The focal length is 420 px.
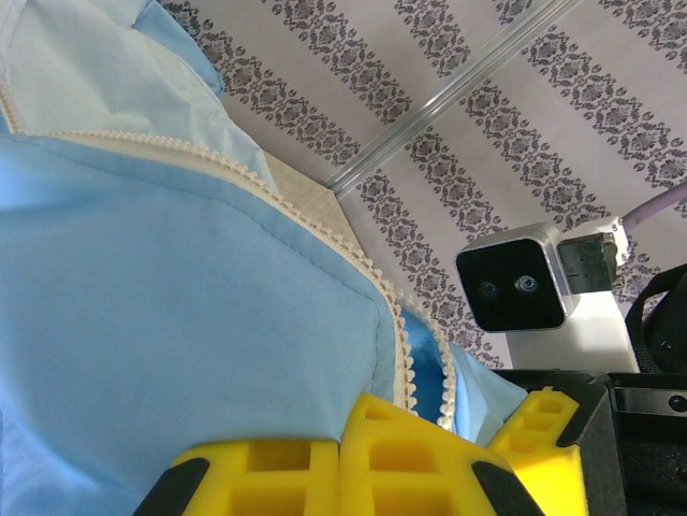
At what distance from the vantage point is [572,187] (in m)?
0.684

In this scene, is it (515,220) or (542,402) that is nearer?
(542,402)

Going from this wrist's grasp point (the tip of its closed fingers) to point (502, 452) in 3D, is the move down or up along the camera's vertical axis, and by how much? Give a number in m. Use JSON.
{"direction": "down", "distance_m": 0.023}

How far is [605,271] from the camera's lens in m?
0.168

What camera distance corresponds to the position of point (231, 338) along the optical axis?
0.076 m

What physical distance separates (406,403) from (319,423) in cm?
2.7

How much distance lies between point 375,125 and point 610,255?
732 millimetres

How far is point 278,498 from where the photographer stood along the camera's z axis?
0.198 ft

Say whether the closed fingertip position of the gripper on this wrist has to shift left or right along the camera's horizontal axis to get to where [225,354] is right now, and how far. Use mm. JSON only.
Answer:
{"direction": "left", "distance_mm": 20}

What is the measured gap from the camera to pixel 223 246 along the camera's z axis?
81 mm

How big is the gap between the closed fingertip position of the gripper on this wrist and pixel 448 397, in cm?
3.4

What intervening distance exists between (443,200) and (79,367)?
787 millimetres

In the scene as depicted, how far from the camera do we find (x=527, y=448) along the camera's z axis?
126 mm

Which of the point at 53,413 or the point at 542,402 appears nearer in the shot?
the point at 53,413

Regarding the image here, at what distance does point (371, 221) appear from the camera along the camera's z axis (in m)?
0.886

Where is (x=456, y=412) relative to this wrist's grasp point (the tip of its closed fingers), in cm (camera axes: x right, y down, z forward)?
(3.3, 0.9, 2.6)

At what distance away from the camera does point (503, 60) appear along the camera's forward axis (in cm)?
78.2

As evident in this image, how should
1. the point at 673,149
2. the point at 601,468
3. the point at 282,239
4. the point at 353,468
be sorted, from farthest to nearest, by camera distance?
the point at 673,149 → the point at 601,468 → the point at 282,239 → the point at 353,468

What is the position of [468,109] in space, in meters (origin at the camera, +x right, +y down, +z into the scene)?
(0.254, -0.293, 0.808)

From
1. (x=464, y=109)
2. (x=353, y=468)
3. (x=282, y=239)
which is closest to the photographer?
(x=353, y=468)

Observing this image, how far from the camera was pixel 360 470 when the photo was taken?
6.2cm

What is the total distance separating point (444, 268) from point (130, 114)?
0.575m

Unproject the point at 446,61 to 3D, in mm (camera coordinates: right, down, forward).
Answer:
(204, -371, 781)

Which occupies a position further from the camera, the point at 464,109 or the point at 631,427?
the point at 464,109

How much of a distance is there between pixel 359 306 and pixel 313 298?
1.0 cm

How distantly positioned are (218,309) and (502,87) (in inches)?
33.05

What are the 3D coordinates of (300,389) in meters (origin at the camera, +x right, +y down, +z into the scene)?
(-0.006, 0.022, 0.072)
